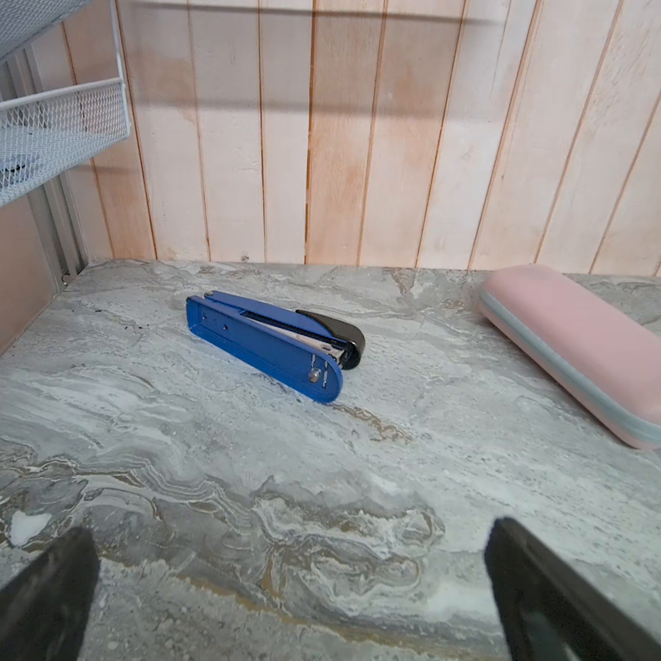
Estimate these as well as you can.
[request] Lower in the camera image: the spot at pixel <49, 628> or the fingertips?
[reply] the spot at pixel <49, 628>
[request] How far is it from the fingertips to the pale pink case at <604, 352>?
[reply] 276 millimetres
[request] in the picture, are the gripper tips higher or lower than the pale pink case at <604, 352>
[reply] lower
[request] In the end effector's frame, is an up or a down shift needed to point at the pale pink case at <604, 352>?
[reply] down
